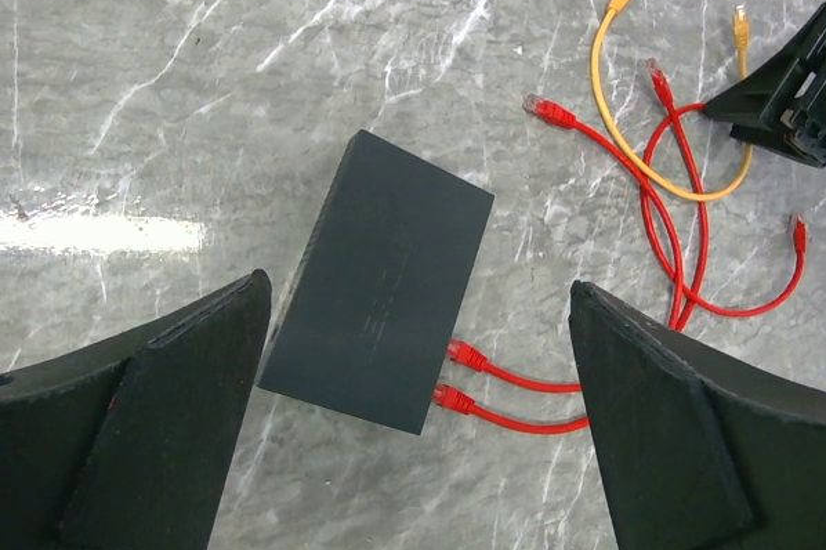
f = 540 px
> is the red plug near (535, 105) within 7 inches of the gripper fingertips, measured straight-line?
no
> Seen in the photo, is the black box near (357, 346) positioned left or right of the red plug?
left
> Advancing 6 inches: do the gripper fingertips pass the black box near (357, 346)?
yes
